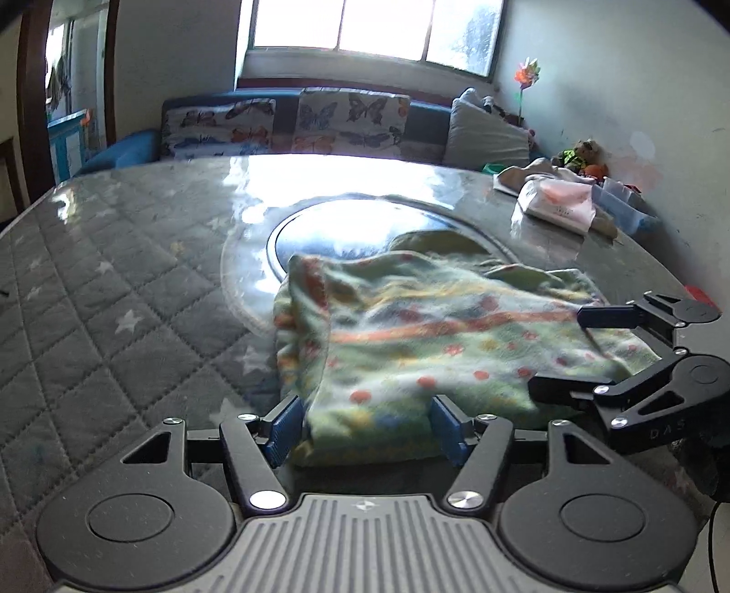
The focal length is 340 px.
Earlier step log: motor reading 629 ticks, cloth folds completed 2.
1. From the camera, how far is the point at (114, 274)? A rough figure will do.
I'd estimate 9 inches.
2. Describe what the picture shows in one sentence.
A folded, patterned green cloth lies on a table with a dark quilted star-print covering, with black gripper parts in front of it and a sofa and windows behind.
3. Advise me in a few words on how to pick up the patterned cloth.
Pinch a raised fold and lift gently.
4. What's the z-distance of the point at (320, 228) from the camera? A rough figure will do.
Estimated at 14 inches.
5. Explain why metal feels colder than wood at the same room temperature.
Metal conducts heat away from your skin faster than wood does.
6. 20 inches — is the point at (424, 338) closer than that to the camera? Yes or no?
Yes
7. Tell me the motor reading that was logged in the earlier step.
629 ticks
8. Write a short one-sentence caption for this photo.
A robot gripper faces a soft, colorful cloth in a sunlit room.
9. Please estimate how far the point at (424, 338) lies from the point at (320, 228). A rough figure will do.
Around 8 inches, point to point.
